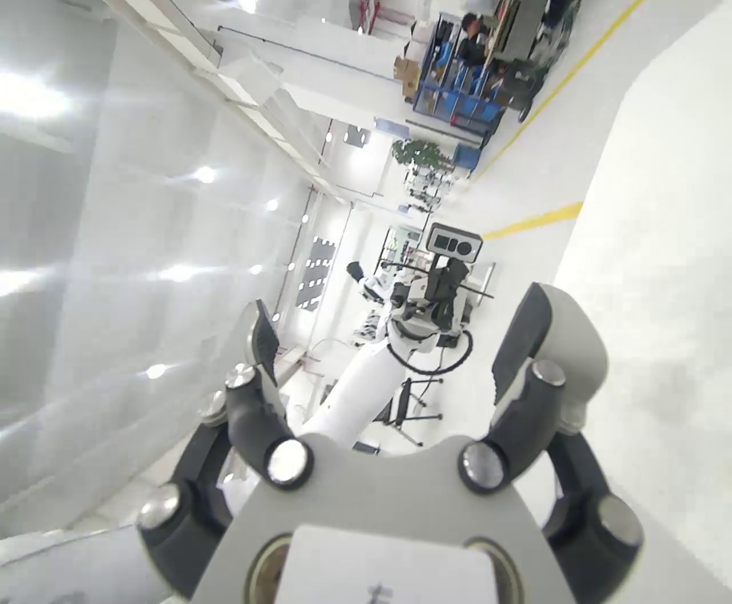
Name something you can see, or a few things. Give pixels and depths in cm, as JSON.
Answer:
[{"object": "white tabletop", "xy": [657, 183], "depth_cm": 33.1}]

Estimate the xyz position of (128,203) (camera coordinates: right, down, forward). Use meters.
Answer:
(-3.664, -1.108, 3.600)

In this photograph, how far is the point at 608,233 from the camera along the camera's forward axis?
38.4cm

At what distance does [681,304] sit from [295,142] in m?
6.998

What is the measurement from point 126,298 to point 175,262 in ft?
2.749

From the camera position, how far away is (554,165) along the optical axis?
2140 mm

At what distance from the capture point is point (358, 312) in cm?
743.2

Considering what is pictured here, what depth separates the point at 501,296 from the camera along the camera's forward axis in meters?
2.276

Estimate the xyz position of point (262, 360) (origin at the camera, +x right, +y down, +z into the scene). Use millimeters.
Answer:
(-45, 28, 91)

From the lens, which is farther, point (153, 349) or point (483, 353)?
point (153, 349)

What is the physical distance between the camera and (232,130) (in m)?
4.922

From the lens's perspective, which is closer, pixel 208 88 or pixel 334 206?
pixel 208 88

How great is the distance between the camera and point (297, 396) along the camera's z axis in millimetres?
6880

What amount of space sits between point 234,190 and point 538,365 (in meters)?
6.266

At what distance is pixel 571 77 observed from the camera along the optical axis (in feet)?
7.832

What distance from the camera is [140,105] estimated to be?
354.8 centimetres

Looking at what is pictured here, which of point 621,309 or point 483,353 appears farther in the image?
point 483,353

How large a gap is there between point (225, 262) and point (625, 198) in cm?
608.4
